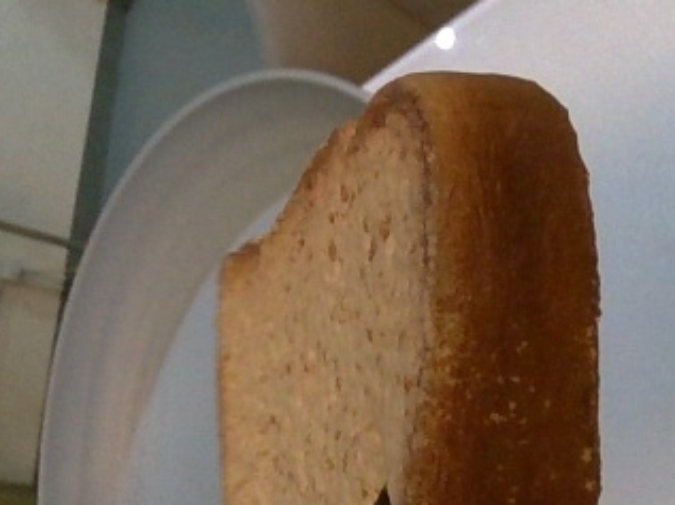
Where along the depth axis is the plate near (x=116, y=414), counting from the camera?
27.0 cm.

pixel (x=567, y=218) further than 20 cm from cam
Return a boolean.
False

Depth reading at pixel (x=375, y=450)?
11.6 cm.

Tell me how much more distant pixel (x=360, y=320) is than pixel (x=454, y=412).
5.6 cm.

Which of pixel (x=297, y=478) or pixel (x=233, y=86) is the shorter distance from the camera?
Pixel (x=297, y=478).

